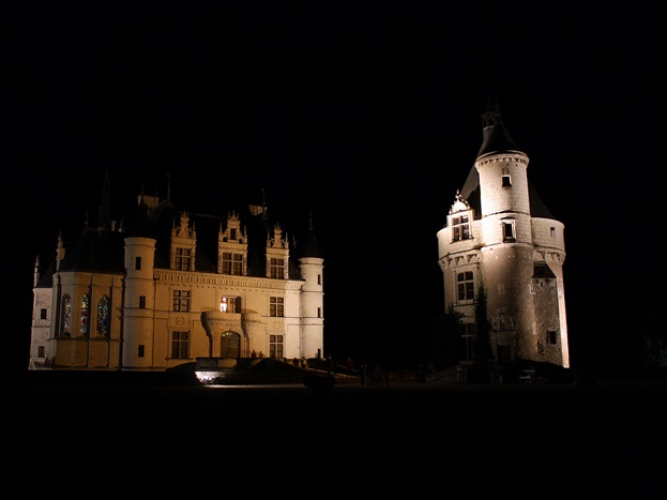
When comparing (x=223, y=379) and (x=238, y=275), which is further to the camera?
(x=238, y=275)

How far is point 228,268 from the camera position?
45309mm

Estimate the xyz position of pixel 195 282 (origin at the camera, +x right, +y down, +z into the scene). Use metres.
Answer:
(-9.55, 2.22, 43.70)

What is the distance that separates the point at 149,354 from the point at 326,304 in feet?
86.6

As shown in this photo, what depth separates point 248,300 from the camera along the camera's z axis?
150ft

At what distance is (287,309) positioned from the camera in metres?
47.6

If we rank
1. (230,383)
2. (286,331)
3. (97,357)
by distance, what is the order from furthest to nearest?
(286,331)
(97,357)
(230,383)

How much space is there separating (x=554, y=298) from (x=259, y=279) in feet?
66.1

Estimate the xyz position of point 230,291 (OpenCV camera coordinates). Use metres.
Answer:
(-7.32, 2.97, 45.03)

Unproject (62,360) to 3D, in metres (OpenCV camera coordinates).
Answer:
(-16.85, 6.86, 39.13)

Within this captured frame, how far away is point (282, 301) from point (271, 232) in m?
6.16

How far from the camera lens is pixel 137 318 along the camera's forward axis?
4088 cm

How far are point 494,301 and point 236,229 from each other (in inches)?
737

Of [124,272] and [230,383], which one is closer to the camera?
[230,383]

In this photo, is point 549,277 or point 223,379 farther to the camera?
point 549,277

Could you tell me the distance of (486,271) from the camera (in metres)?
42.2

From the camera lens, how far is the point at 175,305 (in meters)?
43.0

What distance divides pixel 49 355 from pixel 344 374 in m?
19.0

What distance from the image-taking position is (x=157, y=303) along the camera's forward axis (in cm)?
4230

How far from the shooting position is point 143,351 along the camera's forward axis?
41072 mm

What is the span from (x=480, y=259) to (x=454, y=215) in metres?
4.09

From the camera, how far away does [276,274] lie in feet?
156

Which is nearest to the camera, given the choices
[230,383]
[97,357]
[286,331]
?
[230,383]
